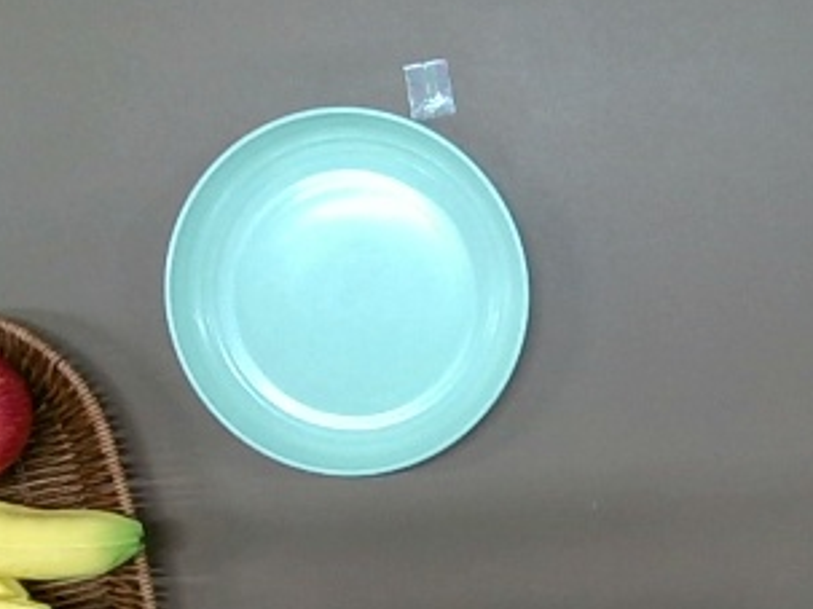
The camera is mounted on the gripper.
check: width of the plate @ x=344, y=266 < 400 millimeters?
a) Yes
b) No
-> a
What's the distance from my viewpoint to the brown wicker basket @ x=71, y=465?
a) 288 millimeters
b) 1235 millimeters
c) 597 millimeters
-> c
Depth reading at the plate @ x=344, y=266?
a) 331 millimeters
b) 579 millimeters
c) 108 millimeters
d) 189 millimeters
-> b
